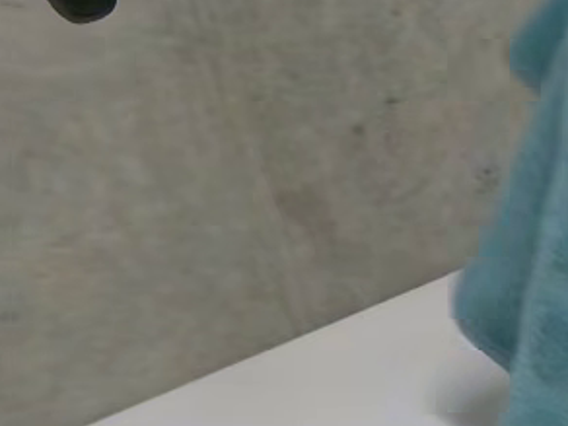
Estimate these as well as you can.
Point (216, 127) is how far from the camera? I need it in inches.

Around 24.6 in.

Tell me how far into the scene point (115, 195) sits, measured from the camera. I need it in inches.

Estimated at 24.0 in.

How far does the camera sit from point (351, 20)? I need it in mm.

Around 650 mm.

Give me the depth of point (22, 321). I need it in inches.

Roughly 23.5 in from the viewpoint.

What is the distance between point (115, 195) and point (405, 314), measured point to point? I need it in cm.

Best guess: 25.1 cm.

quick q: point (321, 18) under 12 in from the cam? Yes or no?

No.

